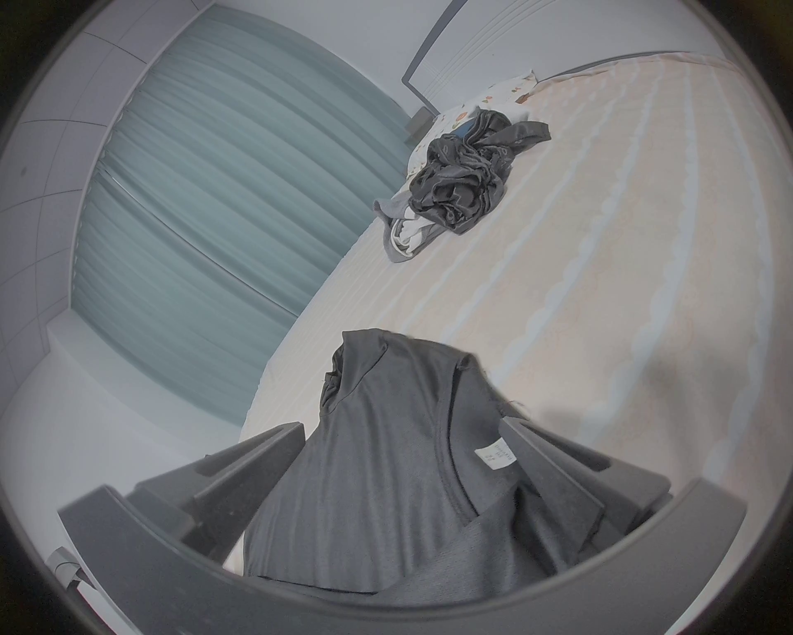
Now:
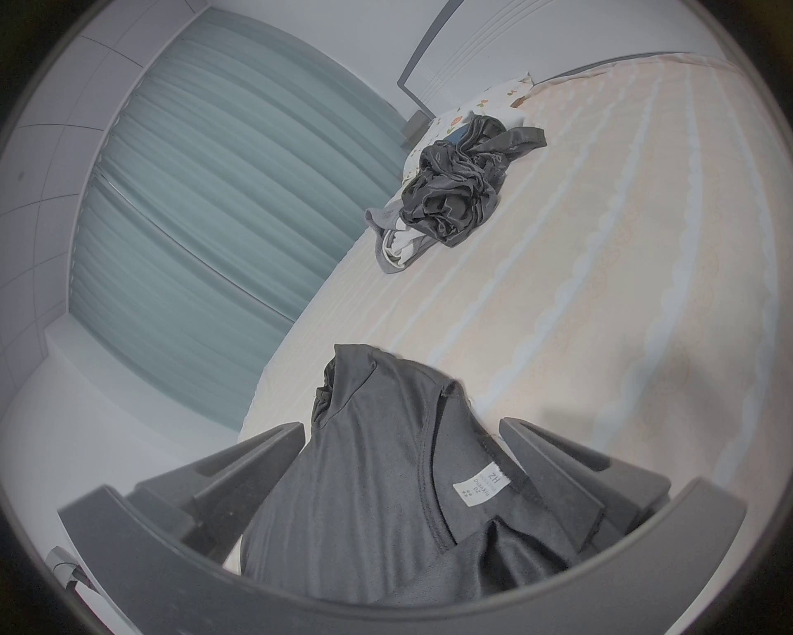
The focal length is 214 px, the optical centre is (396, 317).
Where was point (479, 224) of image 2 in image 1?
[487, 212]
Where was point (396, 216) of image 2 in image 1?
[404, 205]
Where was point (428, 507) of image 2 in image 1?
[446, 480]
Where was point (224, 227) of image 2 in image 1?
[228, 222]
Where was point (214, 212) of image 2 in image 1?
[218, 207]
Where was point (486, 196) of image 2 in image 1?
[493, 186]
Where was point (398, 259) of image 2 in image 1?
[406, 248]
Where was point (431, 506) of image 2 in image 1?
[450, 478]
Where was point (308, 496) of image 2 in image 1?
[317, 481]
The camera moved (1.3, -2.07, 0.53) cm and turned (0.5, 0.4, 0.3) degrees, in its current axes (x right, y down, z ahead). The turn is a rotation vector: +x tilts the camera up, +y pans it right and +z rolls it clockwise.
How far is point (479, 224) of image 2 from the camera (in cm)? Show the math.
Match in image 1: (487, 212)
Lens distortion: too large to triangulate
Depth ≈ 28.6 cm
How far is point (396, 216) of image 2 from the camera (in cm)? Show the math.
Match in image 1: (404, 205)
Lens distortion: too large to triangulate
Depth ≈ 36.5 cm
